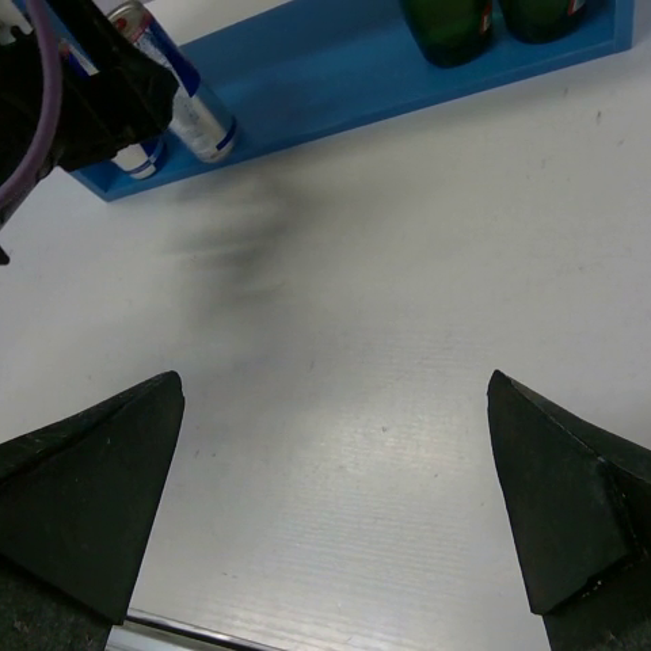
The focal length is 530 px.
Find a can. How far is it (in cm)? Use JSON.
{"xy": [202, 122], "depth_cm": 46.6}
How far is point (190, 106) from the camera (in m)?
0.45
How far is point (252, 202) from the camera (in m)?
0.48
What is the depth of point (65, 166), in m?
0.38
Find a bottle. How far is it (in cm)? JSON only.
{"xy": [450, 30], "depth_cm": 40.7}
